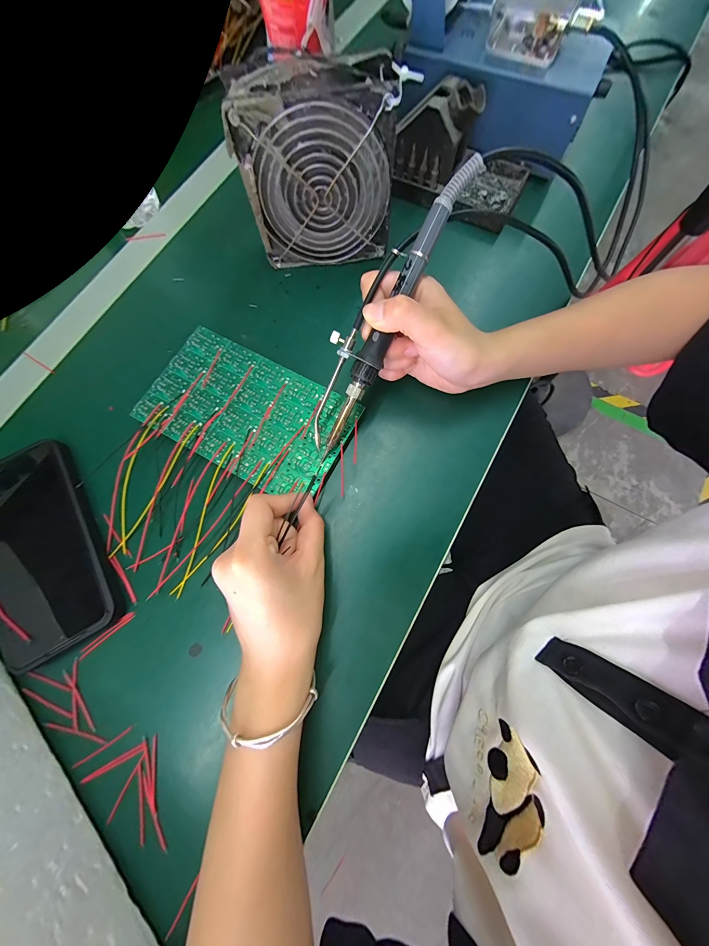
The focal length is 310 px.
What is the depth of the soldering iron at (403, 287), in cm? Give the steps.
Edge pixels: (479, 154), (323, 456)
Real size across the view: about 24.6 cm
Size in the image = sqrt((479 - 323)^2 + (456 - 154)^2) = 340 px
Depth = focal length * real size / size in the image = 310 * 24.6 / 340 = 22.4 cm
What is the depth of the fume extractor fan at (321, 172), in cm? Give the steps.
Edge pixels: (306, 53), (306, 266)
Real size across the view: about 17.9 cm
Size in the image = 266 - 53 = 213 px
Depth = focal length * real size / size in the image = 310 * 17.9 / 213 = 26.1 cm
